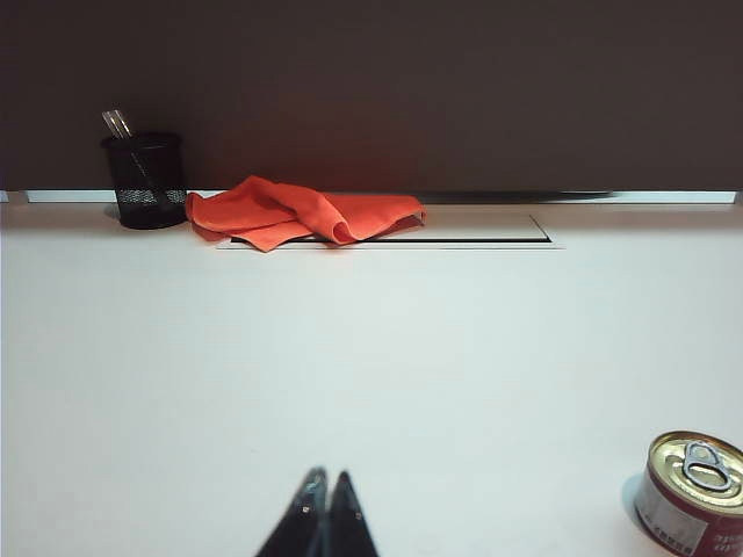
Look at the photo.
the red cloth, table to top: 39 millimeters
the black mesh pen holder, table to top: 97 millimeters
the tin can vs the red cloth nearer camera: the tin can
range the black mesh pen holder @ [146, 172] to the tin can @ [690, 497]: 609 millimeters
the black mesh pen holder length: 114 millimeters
